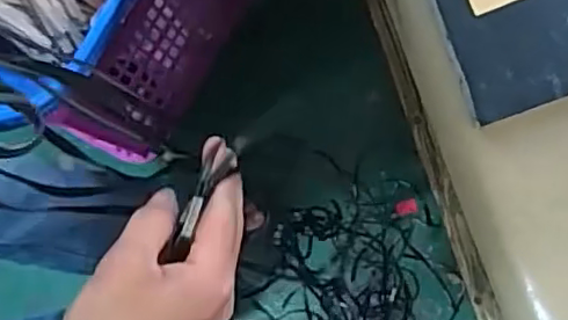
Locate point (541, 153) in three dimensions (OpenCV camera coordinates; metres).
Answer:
(0.135, -0.003, 0.340)

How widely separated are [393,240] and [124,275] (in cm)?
73.6

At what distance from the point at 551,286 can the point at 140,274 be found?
0.203 meters

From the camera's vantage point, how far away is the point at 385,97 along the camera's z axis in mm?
1057

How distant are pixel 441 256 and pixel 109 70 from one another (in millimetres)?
533

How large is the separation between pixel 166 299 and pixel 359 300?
724 millimetres

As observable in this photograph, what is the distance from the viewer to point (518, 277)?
0.340 meters

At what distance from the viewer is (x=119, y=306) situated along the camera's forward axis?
324 mm

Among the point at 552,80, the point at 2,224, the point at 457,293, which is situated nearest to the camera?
the point at 552,80

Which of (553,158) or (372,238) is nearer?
(553,158)

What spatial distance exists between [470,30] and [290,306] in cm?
76.2

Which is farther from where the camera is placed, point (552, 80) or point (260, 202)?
point (260, 202)

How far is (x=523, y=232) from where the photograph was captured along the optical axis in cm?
33.8

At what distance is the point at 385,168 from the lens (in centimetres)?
104.8

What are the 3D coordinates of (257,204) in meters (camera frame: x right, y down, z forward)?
(-0.036, 0.068, 1.046)

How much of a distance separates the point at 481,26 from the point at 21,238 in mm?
551

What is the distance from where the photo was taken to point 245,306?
1049 millimetres

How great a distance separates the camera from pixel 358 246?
1029 millimetres

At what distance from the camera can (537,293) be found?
33.5 cm

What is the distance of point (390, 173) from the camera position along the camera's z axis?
1.045m

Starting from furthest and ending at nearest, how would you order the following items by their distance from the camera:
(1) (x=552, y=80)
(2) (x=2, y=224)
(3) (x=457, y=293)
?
1. (3) (x=457, y=293)
2. (2) (x=2, y=224)
3. (1) (x=552, y=80)

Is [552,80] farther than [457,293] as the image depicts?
No

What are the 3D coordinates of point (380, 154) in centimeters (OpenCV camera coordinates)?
(15.2, -0.8, 105.3)
